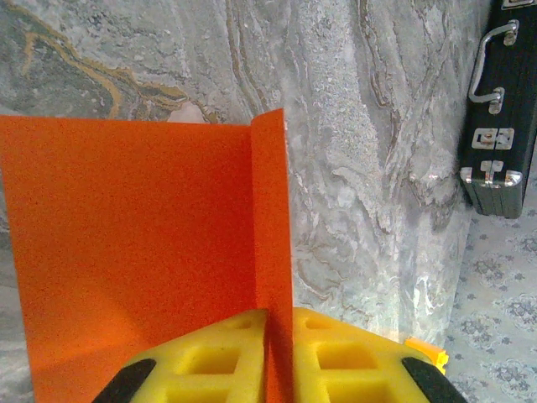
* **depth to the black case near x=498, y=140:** 39.2 cm.
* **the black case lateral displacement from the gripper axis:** 26.7 cm to the right.
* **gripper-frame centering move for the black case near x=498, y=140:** 26.7 cm to the right and 3.1 cm down.
